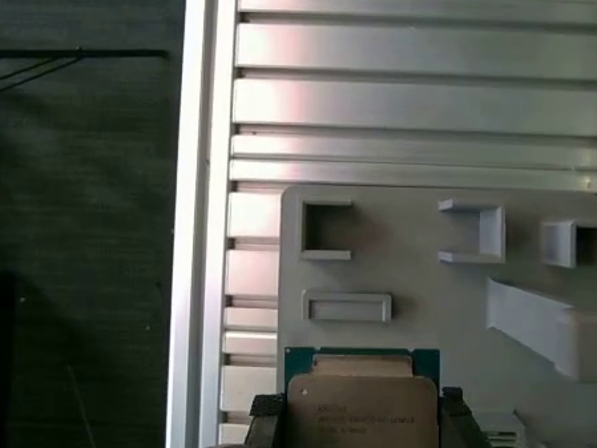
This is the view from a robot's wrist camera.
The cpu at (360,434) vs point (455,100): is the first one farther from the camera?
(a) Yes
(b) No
(b) No
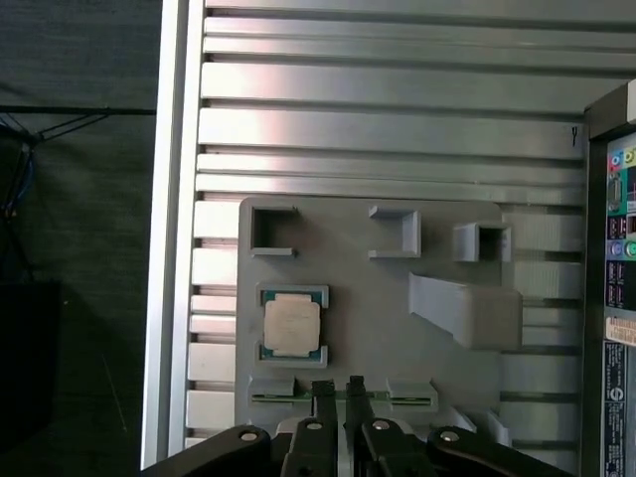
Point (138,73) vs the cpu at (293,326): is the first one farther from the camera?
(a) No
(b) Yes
(b) Yes
